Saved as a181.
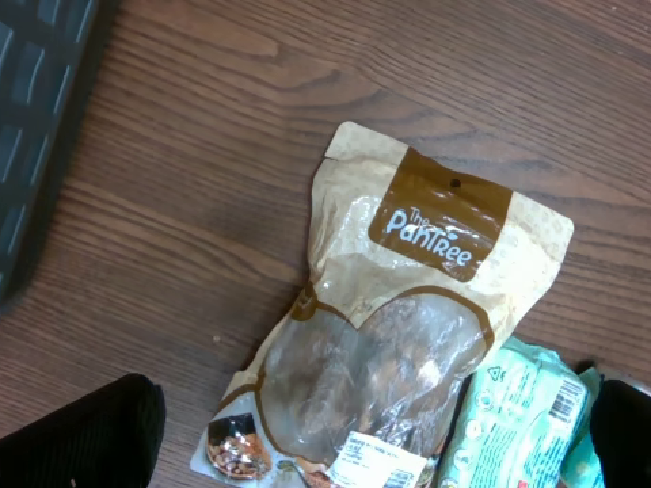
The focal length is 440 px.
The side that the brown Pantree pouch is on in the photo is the right.
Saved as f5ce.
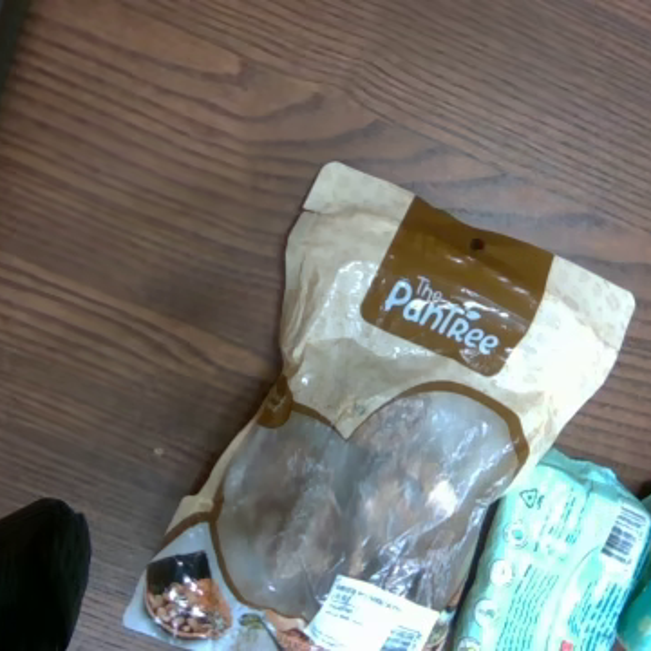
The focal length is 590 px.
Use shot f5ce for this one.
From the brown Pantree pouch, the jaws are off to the left as seen in the photo.
